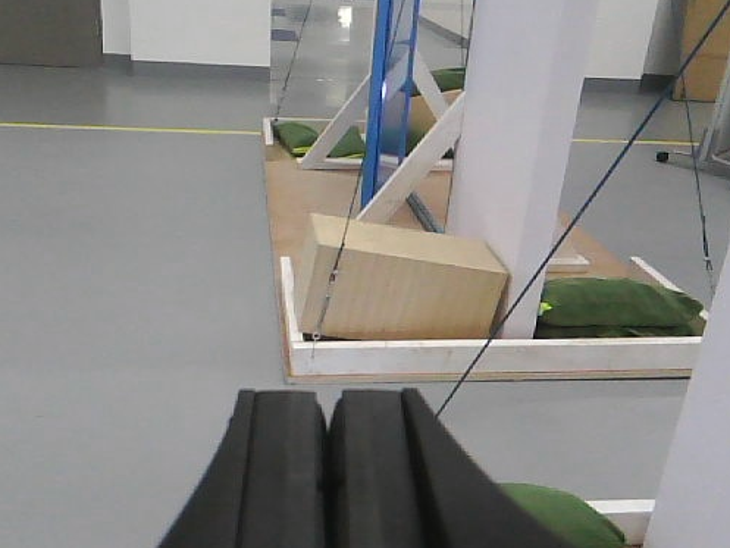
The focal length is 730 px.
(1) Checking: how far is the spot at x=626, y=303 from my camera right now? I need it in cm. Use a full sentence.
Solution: The range from the camera to the spot at x=626, y=303 is 188 centimeters.
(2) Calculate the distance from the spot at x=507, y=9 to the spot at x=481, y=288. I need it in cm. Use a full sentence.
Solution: distance from the spot at x=507, y=9 to the spot at x=481, y=288 is roughly 71 centimeters
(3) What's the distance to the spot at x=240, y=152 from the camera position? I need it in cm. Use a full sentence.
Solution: In camera coordinates, the spot at x=240, y=152 has a depth of 350 centimeters.
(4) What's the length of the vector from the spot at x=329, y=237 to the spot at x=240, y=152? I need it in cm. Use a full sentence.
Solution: From the spot at x=329, y=237 to the spot at x=240, y=152 it is 190 centimeters.
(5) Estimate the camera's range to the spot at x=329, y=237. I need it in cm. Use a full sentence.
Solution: Seen from the camera, the spot at x=329, y=237 lies at a depth of 174 centimeters.
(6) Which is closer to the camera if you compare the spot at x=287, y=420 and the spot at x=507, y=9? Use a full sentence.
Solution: Comparing how far the spot at x=287, y=420 and the spot at x=507, y=9 are from the camera, the nearer is the spot at x=287, y=420.
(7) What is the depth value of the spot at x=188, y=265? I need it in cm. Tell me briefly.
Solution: The scene depth at the spot at x=188, y=265 is 230 centimeters.
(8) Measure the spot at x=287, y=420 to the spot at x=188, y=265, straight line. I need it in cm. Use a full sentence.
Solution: The distance separating the spot at x=287, y=420 and the spot at x=188, y=265 is roughly 225 centimeters.
